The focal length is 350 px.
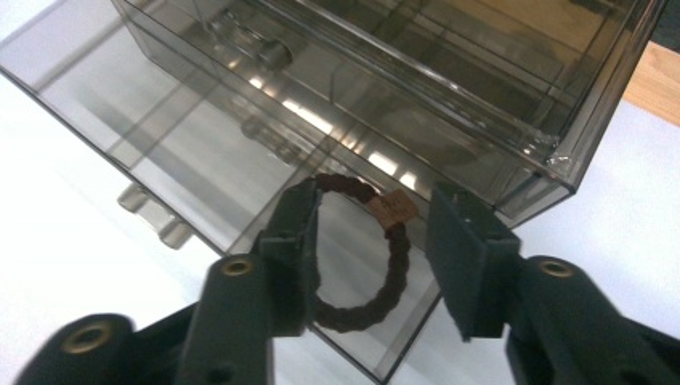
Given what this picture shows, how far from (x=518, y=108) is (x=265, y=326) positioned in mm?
225

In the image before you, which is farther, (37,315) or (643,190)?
(643,190)

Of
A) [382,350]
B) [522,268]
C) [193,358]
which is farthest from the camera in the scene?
[382,350]

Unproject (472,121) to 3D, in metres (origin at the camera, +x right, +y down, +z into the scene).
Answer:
(0.037, -0.020, 0.098)

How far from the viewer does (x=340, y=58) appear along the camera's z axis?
114mm

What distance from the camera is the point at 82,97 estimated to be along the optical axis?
22.1cm

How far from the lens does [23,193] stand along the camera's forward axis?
195mm

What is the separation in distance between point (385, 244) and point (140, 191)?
4.72 inches

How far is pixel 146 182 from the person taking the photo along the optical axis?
0.655 feet

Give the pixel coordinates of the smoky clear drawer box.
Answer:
(385, 97)

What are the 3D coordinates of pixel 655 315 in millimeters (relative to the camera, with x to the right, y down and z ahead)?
(163, 63, 179)

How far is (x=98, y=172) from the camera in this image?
7.91 inches

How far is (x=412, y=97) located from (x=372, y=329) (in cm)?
11.7

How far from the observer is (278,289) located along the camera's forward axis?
0.074m

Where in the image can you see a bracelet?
[377,257]

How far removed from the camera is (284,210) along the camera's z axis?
8.6cm

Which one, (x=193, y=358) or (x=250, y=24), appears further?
(x=250, y=24)

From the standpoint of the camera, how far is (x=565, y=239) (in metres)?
0.193

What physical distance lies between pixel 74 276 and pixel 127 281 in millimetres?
28
